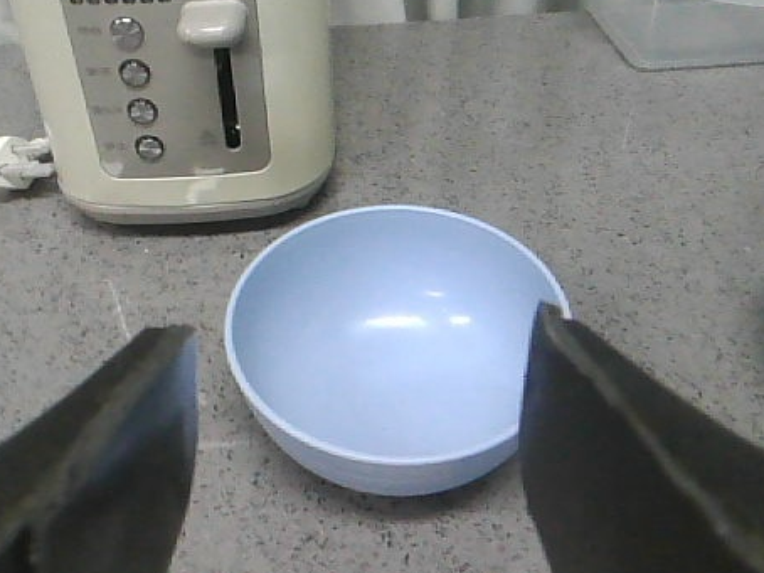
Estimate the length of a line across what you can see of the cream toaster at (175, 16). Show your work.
Physical span ≈ 13.9 cm
Endpoints: (17, 23), (326, 11)
Apparent span = √((326 − 17)² + (23 − 11)²) = 309 px
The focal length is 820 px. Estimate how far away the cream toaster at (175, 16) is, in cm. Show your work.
Depth = focal length × physical span / apparent span = 820 × 13.9 / 309 = 36.9 cm
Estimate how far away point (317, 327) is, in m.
0.37
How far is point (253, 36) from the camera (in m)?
0.37
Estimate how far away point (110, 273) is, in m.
0.42
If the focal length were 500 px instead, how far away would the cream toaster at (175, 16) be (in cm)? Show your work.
Depth = focal length × physical span / apparent span = 500 × 13.9 / 309 = 22.5 cm
